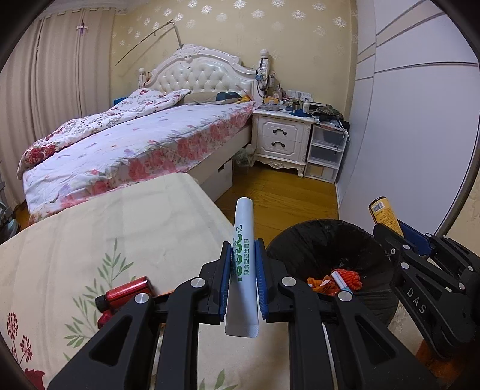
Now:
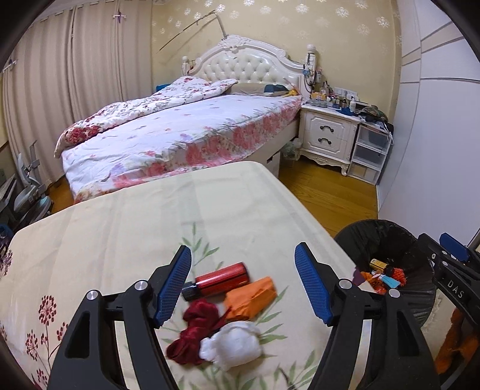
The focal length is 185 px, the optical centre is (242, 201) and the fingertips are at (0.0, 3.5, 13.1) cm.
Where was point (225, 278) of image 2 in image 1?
[129, 292]
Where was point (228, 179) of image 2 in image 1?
[154, 193]
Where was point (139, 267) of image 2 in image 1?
[73, 282]
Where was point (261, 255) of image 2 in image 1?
[171, 268]
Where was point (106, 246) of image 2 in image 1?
[50, 264]
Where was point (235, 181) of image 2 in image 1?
[160, 194]
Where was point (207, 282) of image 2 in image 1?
[114, 295]
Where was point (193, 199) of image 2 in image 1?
[119, 215]
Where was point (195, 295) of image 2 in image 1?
[106, 307]
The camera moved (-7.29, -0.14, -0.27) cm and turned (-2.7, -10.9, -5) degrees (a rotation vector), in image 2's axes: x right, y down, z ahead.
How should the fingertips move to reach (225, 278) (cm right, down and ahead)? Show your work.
Match in image 1: (129, 292)
Lens distortion: too large to triangulate
Estimated depth ≈ 16.8 cm
Right of the camera ≈ -1.7 cm
Down from the camera ≈ 7.5 cm
Offset = (right, down, depth) − fingertips = (-1.7, 7.5, 16.8) − (0.0, 3.5, 13.1) = (-1.7, 4.0, 3.7) cm
Between the fingers? no
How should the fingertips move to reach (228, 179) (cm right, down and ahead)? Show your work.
Match in image 1: (154, 193)
Lens distortion: too large to triangulate
Estimated depth ≈ 33.9 cm
Right of the camera = (x − centre x) × depth ÷ focal length = (228 − 242) × 33.9 ÷ 185 = -2.6 cm
Down from the camera = (y − centre y) × depth ÷ focal length = (179 − 201) × 33.9 ÷ 185 = -4.0 cm
Offset = (right, down, depth) − fingertips = (-2.6, -4.0, 33.9) − (0.0, 3.5, 13.1) = (-2.6, -7.5, 20.8) cm
Between the fingers? no
